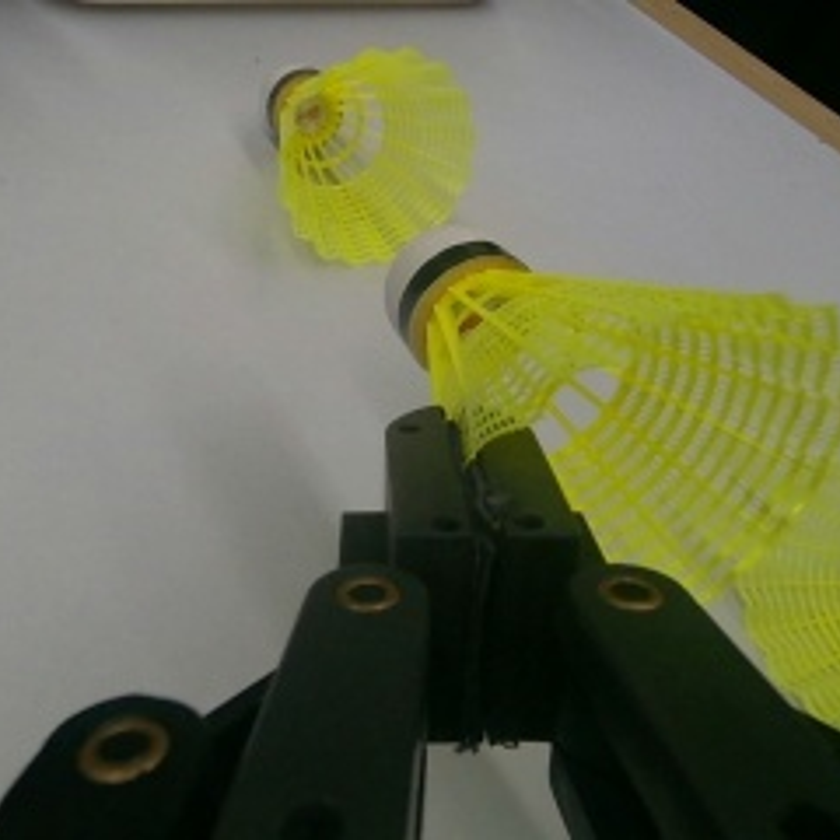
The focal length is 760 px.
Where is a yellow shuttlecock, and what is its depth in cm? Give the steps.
Location: (369, 117)
Edges: (280, 172), (473, 139)
Size in the image = √((473 - 280)² + (172 - 139)²) = 196 px
Physical size ≈ 6.2 cm
Depth = focal length × physical size / size in the image = 760 × 6.2 / 196 = 24.0 cm
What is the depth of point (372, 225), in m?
0.249
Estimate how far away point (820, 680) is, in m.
0.181
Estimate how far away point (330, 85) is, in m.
0.239
